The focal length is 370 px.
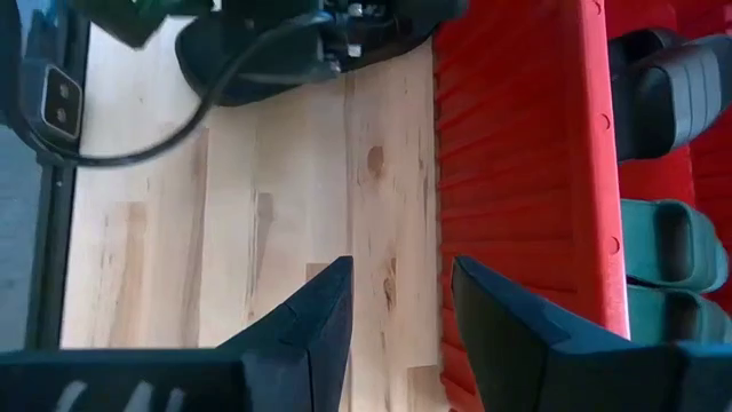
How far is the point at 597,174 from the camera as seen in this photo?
0.190 meters

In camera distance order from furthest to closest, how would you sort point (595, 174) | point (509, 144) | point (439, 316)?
point (439, 316) → point (509, 144) → point (595, 174)

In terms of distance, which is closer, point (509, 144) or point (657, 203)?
point (509, 144)

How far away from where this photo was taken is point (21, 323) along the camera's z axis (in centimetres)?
27.3

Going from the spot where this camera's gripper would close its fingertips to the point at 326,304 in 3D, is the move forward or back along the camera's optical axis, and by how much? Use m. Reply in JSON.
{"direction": "back", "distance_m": 0.037}

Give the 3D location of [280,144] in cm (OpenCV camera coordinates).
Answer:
(-8.3, -5.9, 34.6)

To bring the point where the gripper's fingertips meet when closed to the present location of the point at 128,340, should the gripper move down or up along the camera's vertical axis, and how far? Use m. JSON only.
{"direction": "down", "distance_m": 0.089}

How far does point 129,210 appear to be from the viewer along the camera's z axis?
30.2cm

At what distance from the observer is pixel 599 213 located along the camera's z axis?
188mm

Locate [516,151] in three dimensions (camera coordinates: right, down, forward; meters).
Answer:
(0.106, -0.040, 0.265)

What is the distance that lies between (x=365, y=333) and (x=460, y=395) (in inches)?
4.12

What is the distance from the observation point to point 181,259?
312 mm

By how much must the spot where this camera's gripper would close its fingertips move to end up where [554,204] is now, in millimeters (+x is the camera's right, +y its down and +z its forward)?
(103, -20, 116)

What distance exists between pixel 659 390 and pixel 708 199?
635 mm

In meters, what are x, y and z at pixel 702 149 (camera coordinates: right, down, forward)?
(0.466, -0.081, 0.511)

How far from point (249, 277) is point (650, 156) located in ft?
1.420

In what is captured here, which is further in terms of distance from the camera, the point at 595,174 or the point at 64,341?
the point at 64,341

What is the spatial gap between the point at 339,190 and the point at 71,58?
0.802 feet

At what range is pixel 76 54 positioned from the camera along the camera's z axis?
0.298m

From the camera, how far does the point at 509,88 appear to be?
0.274 metres

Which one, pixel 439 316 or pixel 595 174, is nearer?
pixel 595 174

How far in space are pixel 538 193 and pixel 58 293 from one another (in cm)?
36.0

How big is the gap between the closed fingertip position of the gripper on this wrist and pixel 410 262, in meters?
0.277

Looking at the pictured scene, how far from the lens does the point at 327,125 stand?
362mm

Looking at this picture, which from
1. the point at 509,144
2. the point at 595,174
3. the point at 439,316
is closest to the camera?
the point at 595,174

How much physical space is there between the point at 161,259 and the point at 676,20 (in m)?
0.740

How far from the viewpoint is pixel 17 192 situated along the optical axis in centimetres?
27.9
